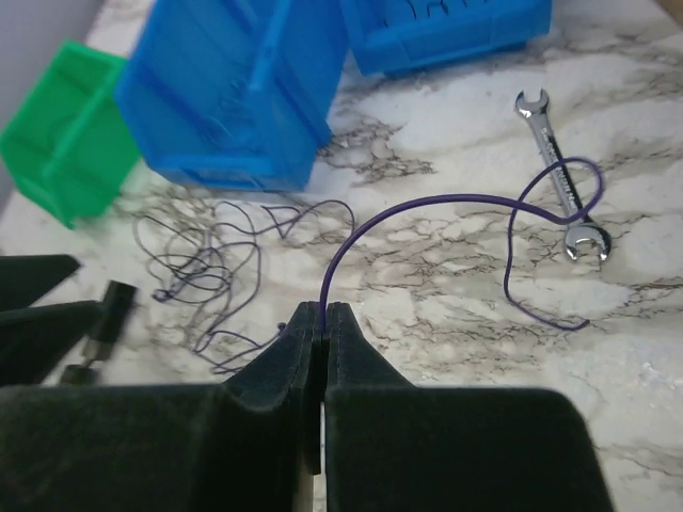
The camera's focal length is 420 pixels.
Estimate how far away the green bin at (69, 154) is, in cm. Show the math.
Real span ≈ 13.2 cm
Edges: (28, 96), (131, 167)
Apparent span = √((131 - 28)² + (167 - 96)²) = 125 px
Depth = focal length × real span / apparent span = 420 × 13.2 / 125 = 44.4 cm
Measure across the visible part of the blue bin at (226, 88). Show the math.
Real span ≈ 18.7 cm
Edges: (114, 95), (333, 95)
Apparent span = 333 - 114 = 219 px
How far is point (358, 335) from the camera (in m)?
0.108
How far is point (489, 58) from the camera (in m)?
0.360
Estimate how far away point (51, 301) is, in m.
0.455
